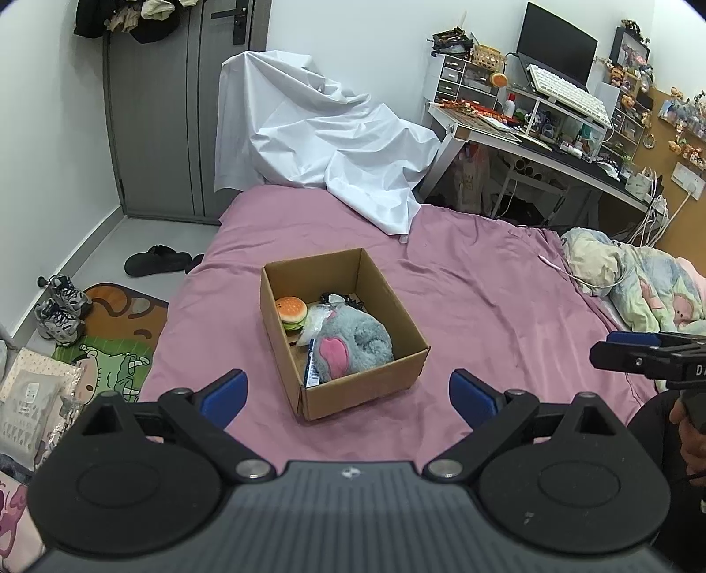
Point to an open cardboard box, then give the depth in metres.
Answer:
(397,324), 0.425 metres

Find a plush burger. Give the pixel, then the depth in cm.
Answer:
(291,311), 45.2 cm

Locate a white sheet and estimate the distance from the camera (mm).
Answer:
(318,132), 869 mm

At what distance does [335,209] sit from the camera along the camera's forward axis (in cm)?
72.6

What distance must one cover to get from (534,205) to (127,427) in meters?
1.526

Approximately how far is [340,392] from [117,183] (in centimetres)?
161.7

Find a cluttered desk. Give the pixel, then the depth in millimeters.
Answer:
(530,132), 879 millimeters

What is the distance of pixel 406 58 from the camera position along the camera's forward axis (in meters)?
0.925

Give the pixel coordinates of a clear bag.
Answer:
[316, 322]

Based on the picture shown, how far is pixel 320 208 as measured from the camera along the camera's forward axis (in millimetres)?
722

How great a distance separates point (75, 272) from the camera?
1054mm

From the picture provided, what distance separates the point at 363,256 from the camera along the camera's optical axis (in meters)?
0.482

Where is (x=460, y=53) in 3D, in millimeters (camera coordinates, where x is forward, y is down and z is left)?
(827, -798, -367)

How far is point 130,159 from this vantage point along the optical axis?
3.926 ft

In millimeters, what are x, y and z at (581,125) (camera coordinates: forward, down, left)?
(948, -683, -938)

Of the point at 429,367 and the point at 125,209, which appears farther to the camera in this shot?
the point at 125,209

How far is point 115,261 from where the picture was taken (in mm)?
1152

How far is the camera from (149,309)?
3.284ft

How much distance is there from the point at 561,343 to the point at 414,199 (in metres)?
0.489

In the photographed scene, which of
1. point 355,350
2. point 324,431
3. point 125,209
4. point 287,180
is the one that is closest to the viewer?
point 355,350

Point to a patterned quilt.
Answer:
[636,282]

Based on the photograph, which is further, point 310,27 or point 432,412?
point 310,27

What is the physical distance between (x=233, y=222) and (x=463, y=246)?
0.493 metres
